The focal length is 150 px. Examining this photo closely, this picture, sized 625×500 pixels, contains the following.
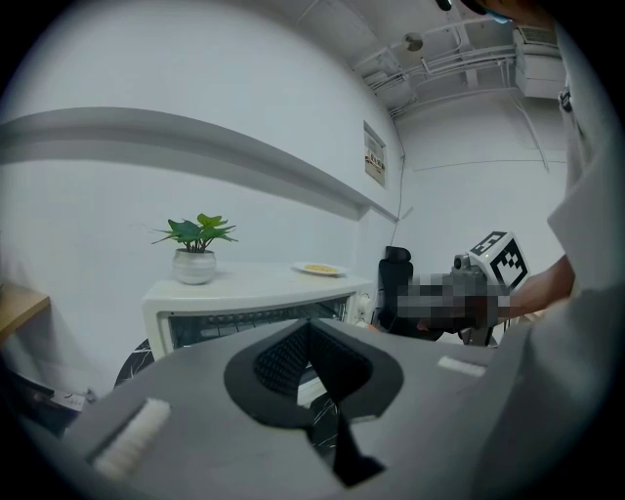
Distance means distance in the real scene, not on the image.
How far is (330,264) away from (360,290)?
2.625ft

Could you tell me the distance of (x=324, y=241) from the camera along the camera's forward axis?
3.463 ft

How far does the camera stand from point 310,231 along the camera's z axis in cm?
96.5

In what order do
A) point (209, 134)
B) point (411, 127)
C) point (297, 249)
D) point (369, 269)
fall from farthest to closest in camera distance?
point (411, 127), point (369, 269), point (297, 249), point (209, 134)

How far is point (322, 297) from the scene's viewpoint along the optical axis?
24.7 centimetres

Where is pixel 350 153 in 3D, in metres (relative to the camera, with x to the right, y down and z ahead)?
(0.293, -0.675, 0.940)

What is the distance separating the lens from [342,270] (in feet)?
1.23

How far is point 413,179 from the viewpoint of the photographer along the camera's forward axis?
1632 millimetres

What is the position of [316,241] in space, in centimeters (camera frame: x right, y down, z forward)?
(5.2, -3.9, 100.9)

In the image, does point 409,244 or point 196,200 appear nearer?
point 196,200

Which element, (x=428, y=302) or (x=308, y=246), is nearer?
(x=428, y=302)

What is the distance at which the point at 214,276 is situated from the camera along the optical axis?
220mm

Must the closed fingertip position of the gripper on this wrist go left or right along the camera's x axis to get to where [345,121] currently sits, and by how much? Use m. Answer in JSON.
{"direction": "right", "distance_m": 0.260}

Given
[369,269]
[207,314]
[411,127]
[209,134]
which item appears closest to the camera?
[207,314]

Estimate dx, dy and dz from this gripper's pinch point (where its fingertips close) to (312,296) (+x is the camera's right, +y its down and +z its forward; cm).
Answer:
(-0.4, 2.6, 12.2)

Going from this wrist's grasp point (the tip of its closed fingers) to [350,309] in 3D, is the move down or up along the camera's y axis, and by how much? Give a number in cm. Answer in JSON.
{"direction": "down", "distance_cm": 8.3}

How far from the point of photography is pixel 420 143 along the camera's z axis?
5.027 feet

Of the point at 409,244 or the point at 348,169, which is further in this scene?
the point at 409,244

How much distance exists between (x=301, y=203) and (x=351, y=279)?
0.68 m

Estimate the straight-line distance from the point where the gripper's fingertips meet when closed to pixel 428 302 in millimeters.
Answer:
155

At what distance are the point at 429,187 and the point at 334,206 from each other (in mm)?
1458

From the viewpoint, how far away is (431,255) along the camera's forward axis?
1469mm

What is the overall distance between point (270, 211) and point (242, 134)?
39.9 cm

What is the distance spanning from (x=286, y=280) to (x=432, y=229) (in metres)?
1.96

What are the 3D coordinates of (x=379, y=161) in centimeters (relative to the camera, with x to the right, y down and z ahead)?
(73.2, -89.8, 133.3)

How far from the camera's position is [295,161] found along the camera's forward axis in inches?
27.86

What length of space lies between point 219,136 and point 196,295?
27.10 inches
